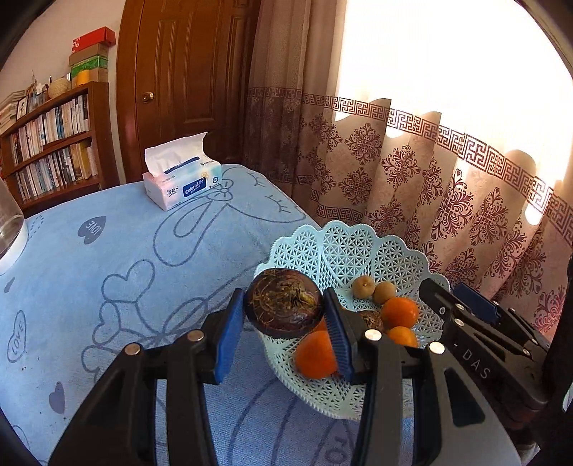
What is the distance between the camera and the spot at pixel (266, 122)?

Close to 88.3 cm.

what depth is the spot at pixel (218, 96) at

Estimated at 105.5 cm.

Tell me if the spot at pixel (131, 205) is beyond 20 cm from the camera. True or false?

True.

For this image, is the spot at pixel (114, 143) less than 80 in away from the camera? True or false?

True.

